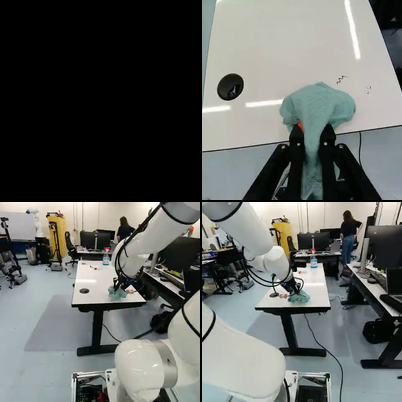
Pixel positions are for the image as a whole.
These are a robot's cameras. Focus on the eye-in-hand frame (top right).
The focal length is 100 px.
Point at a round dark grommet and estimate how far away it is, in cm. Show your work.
Pixel: (230, 87)
Edge pixels: (217, 87), (243, 87)
Size in pixels = 243 - 217 = 26 px
Physical size ≈ 7.7 cm
Distance = focal length · physical size / size in pixels = 100 · 7.7 / 26 = 29.6 cm
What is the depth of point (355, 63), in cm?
30.2
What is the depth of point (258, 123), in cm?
28.2
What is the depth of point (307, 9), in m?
0.349
